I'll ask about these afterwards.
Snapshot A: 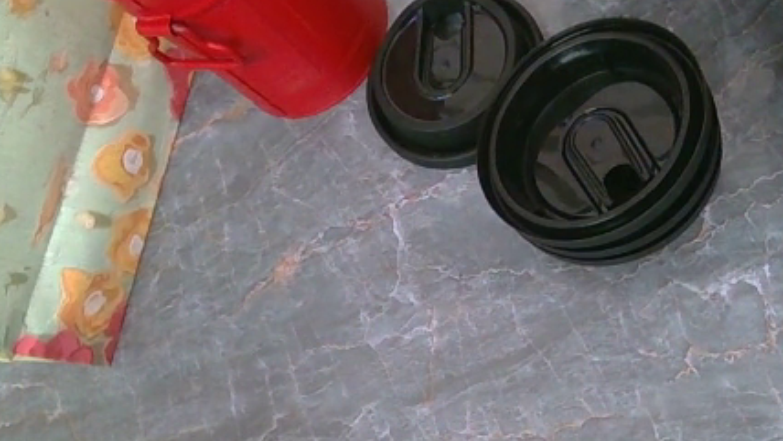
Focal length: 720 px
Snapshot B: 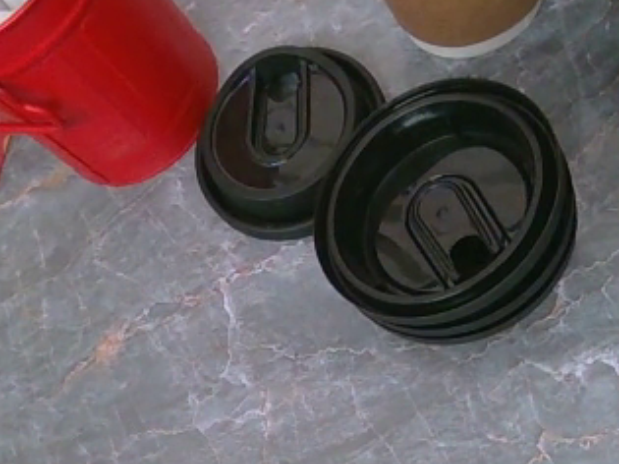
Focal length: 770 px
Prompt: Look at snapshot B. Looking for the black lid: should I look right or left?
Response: right

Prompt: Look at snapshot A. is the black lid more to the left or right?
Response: right

